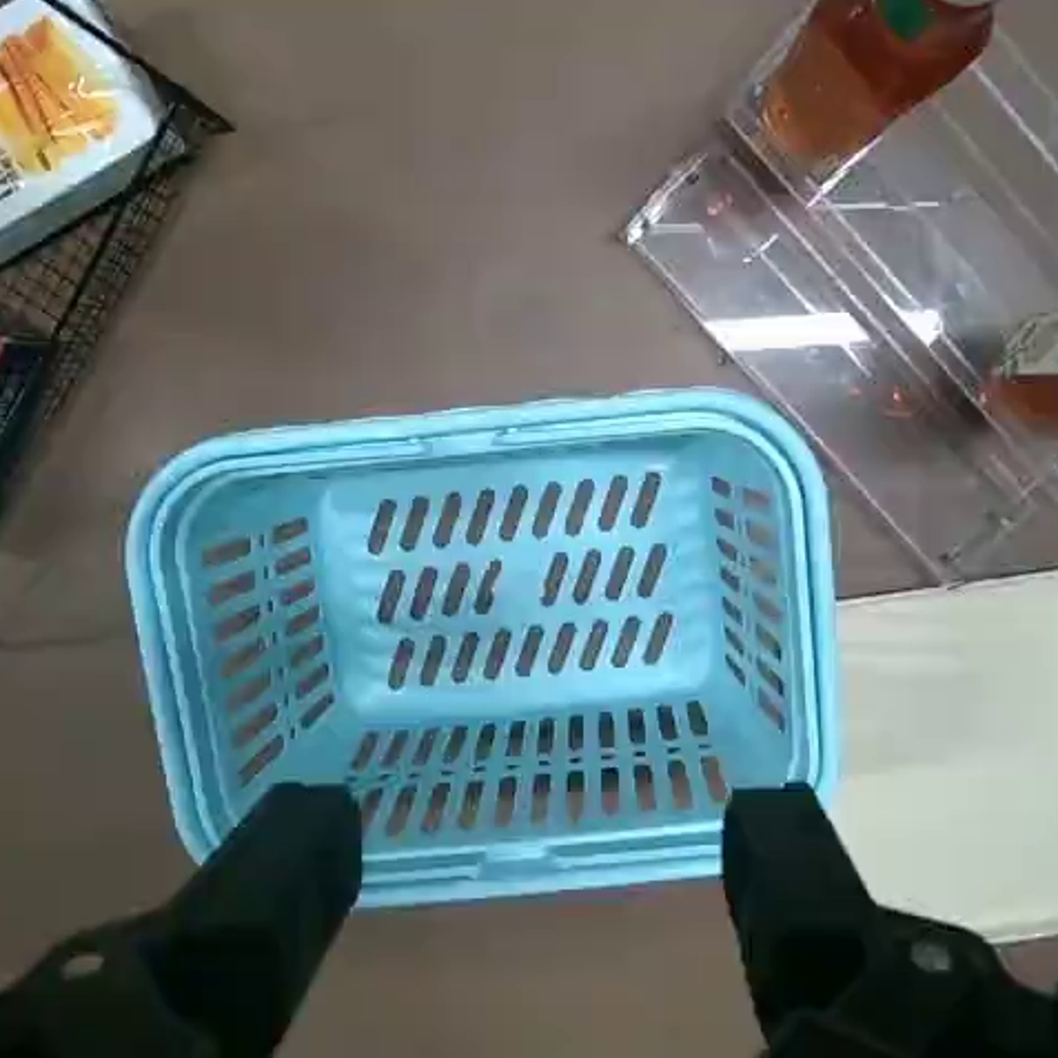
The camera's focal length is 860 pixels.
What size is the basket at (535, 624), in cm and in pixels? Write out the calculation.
Real size ≈ 31.7 cm
Opposite edges: (150, 685), (830, 619)
Size in pixels = sqrt((830 - 150)^2 + (685 - 619)^2) = 683 px
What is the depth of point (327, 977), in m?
0.619
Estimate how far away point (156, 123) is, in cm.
47.9
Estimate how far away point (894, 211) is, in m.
0.539
